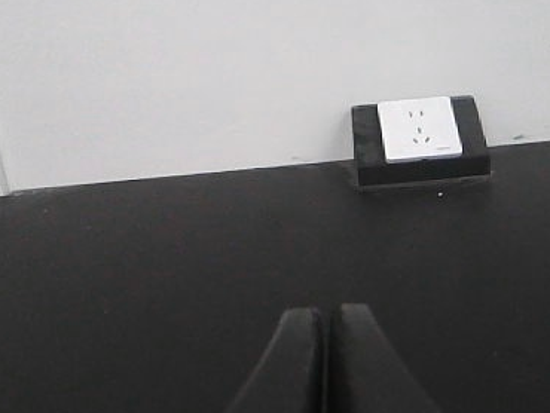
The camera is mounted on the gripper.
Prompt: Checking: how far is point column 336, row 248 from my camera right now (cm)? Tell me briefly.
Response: I'd say 68 cm.

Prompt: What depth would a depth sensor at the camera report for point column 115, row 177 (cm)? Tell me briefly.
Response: It's about 90 cm away.

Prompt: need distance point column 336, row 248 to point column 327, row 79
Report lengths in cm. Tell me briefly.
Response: Just about 25 cm.

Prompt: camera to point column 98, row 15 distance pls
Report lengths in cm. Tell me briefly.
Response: Around 82 cm.

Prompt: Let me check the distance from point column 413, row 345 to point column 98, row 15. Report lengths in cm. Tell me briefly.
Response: Estimated: 52 cm.

